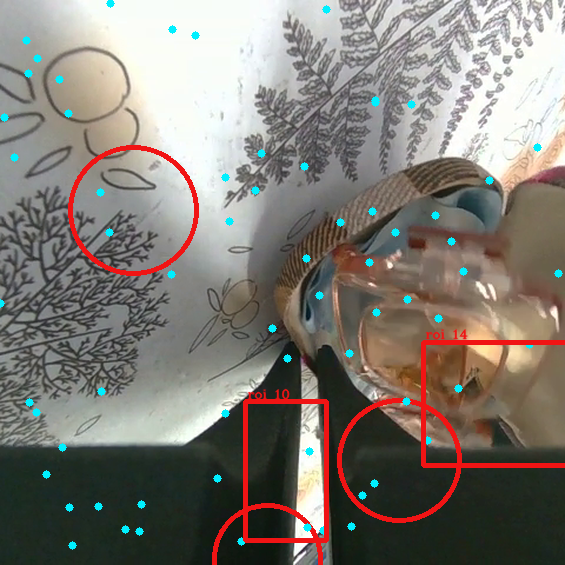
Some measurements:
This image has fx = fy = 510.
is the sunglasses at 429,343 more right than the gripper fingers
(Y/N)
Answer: Y
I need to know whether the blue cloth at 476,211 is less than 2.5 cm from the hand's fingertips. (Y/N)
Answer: N
